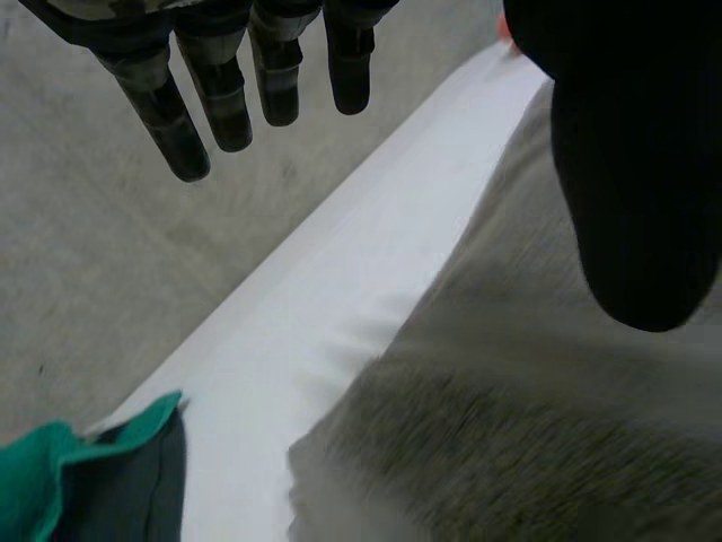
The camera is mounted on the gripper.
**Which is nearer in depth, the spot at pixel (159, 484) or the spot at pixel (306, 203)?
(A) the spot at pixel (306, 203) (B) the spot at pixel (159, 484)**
(B) the spot at pixel (159, 484)

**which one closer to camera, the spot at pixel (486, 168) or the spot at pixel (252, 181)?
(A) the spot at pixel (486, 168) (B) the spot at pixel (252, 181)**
(A) the spot at pixel (486, 168)

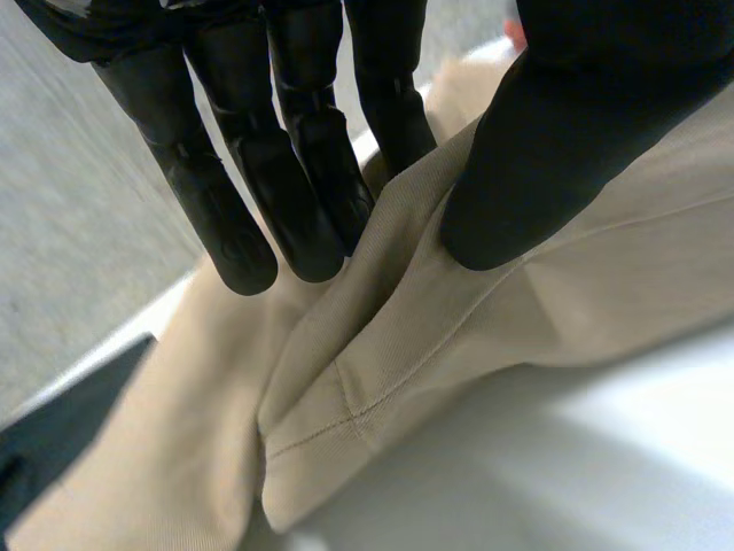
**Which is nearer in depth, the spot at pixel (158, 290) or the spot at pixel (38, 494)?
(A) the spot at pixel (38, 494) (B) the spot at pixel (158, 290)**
(A) the spot at pixel (38, 494)

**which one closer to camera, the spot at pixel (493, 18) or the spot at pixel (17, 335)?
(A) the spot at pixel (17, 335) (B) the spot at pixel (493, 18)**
(A) the spot at pixel (17, 335)

